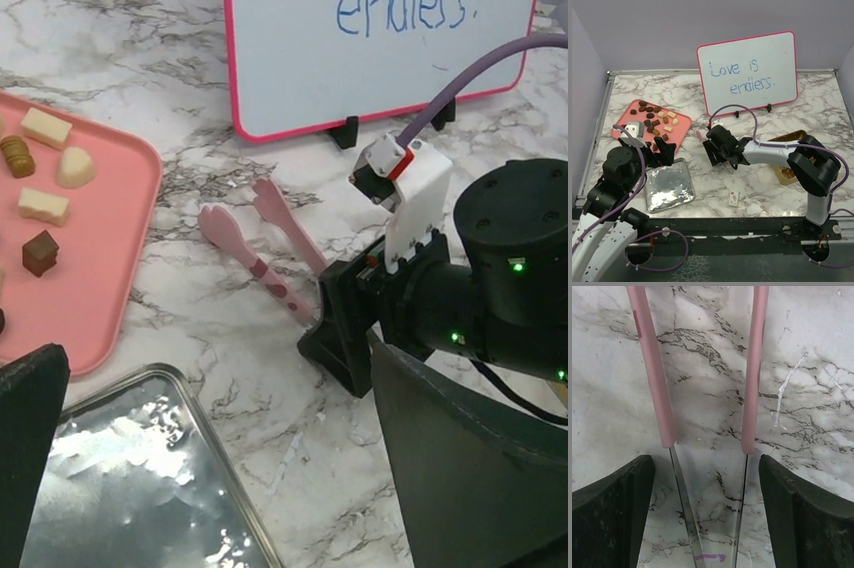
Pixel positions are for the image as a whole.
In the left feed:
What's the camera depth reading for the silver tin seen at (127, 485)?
approximately 34.0 cm

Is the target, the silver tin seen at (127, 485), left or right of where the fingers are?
left

